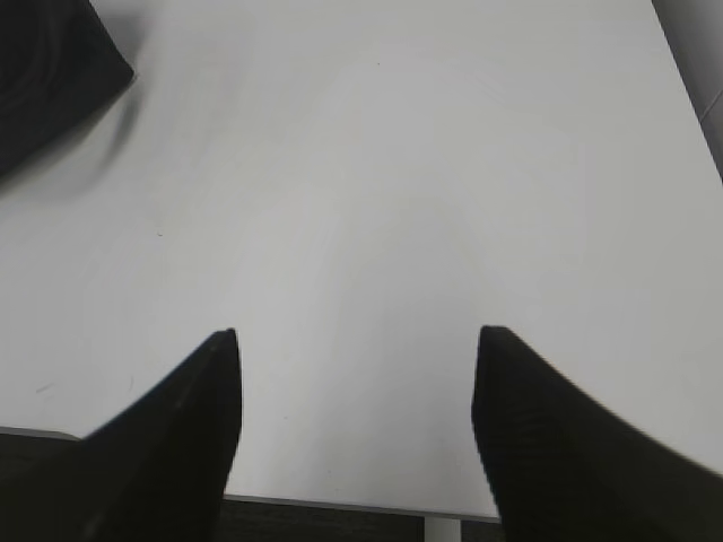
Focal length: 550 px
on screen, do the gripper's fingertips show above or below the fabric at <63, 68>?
below

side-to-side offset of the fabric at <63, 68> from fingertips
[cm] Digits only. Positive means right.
-20.9

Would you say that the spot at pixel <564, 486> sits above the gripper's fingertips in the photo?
no

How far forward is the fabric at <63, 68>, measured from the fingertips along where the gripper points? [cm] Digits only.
33.2

